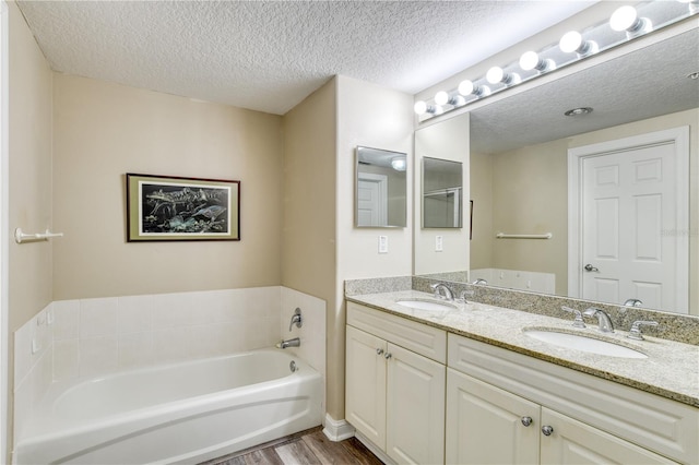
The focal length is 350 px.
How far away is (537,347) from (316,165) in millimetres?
1793

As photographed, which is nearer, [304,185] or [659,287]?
[659,287]

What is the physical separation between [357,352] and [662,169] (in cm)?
176

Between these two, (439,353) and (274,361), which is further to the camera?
(274,361)

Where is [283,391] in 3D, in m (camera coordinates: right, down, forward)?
(-0.43, 1.03, 2.27)

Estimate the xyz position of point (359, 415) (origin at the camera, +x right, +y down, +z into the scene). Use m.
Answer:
(0.06, 1.13, 2.15)

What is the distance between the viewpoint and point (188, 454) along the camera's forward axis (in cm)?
197

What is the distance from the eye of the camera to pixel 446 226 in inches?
97.6

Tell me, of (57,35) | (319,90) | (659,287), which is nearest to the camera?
(659,287)

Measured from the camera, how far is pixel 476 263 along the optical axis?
223 centimetres

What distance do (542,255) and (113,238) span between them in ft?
8.95

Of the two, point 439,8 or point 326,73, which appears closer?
point 439,8

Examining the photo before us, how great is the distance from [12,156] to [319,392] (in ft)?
6.92

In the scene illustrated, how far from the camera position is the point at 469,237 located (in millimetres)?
2311

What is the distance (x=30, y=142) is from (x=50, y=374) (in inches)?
56.9

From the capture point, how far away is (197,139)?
2.68m

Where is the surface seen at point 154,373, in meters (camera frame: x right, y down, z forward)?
(-1.38, 1.00, 2.47)

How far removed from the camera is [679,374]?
1.04m

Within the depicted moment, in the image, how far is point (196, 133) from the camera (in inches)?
105

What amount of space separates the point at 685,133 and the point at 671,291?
0.64 meters

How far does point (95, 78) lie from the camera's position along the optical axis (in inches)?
91.4

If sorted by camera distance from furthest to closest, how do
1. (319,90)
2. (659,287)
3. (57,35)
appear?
(319,90) → (57,35) → (659,287)

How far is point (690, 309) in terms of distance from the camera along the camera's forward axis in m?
1.35
